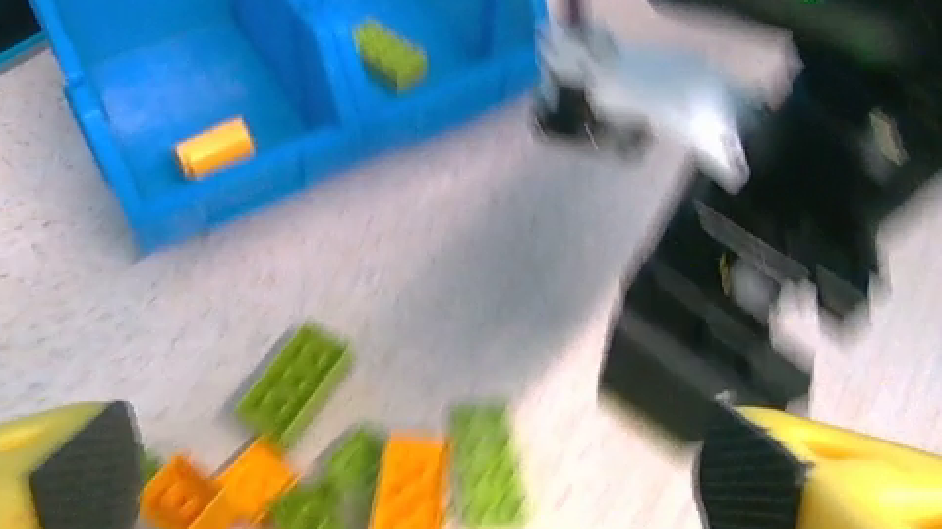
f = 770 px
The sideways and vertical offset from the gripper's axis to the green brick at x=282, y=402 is 0.07 m to the left and 0.22 m down.
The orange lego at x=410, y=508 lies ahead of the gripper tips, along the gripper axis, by 0.17 m.
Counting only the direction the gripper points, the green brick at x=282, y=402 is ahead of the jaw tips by 0.23 m.
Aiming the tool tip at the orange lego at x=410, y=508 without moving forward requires 0.00 m to the left and 0.23 m down.
